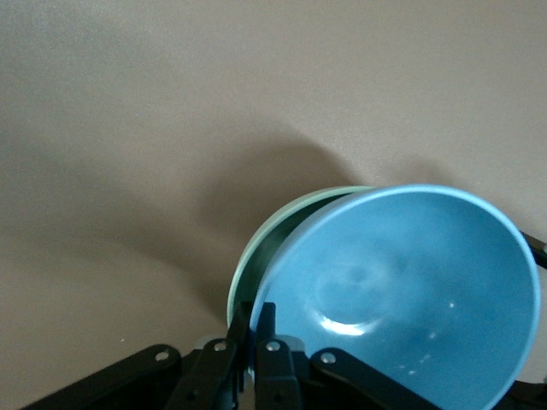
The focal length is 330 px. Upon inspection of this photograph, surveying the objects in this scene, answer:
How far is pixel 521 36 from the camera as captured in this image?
0.702ft

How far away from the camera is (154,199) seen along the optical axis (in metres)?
0.20

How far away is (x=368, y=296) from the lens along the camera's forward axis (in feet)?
0.66

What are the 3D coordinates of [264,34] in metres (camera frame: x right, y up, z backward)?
(-0.007, 0.099, -0.188)

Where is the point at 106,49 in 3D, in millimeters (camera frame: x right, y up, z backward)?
(-91, 86, -176)

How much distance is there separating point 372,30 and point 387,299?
6.40 inches

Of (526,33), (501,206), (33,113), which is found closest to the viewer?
(33,113)

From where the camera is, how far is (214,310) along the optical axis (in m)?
0.23

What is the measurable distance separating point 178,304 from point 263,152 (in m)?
0.12

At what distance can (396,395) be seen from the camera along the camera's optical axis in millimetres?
92

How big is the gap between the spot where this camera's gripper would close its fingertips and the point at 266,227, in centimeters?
5.6

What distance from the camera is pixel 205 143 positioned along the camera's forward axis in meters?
0.20

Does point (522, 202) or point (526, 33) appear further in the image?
point (522, 202)

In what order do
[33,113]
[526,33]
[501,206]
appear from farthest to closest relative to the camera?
[501,206] → [526,33] → [33,113]

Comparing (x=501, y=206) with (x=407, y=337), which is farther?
(x=501, y=206)

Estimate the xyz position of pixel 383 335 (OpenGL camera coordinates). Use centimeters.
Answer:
(6.5, -7.7, -20.0)

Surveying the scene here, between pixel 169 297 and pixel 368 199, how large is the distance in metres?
0.15

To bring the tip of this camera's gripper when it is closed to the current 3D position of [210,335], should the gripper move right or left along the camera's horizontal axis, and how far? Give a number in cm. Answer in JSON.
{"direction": "left", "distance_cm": 3.6}

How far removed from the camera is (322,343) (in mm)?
196

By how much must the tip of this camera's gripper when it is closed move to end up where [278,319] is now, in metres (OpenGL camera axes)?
(0.011, 0.002, -0.015)

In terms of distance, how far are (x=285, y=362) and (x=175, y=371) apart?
0.120 ft

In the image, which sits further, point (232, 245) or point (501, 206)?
point (501, 206)

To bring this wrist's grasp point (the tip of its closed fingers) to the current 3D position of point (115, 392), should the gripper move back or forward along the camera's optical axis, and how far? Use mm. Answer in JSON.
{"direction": "back", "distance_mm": 71}

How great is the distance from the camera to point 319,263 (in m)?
0.19

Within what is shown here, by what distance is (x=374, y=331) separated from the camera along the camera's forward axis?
0.20 metres

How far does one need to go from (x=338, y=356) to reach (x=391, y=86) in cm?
16.8

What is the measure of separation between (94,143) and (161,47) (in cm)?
6.6
